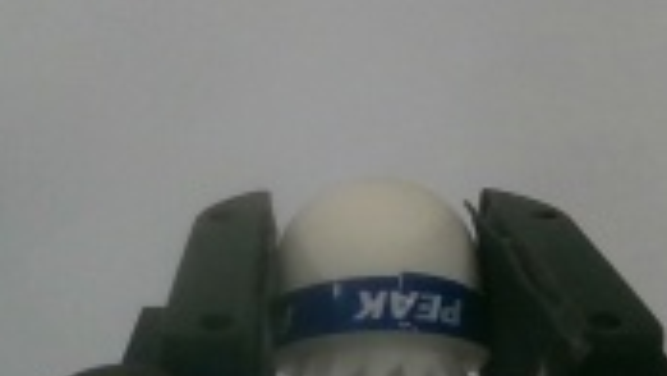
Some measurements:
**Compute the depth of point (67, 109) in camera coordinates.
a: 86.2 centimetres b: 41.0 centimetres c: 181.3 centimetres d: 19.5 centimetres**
d

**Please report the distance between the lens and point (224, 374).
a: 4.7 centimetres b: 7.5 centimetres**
b

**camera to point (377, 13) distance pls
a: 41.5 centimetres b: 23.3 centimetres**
b

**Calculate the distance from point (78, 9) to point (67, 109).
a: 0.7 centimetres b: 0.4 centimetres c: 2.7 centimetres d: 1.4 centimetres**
c

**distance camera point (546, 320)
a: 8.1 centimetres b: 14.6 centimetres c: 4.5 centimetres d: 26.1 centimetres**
a

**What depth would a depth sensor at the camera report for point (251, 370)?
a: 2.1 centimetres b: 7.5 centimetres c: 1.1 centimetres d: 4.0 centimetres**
b

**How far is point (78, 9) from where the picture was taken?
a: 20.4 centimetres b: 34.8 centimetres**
a

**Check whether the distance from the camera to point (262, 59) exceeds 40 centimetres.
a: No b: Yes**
a

